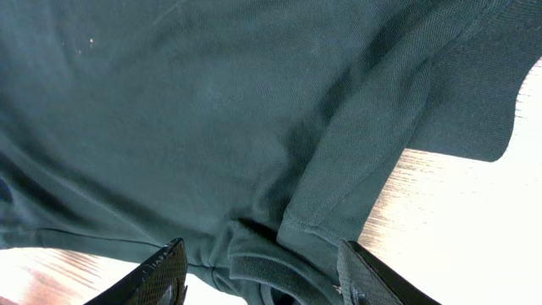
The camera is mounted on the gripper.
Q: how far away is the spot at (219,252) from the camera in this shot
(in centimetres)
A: 24.6 cm
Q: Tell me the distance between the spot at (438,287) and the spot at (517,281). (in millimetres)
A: 45 mm
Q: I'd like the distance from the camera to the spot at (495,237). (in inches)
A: 6.9 in
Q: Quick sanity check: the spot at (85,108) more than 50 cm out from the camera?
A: no
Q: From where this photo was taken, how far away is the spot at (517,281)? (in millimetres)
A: 177 mm
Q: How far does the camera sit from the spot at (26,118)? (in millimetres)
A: 300 mm
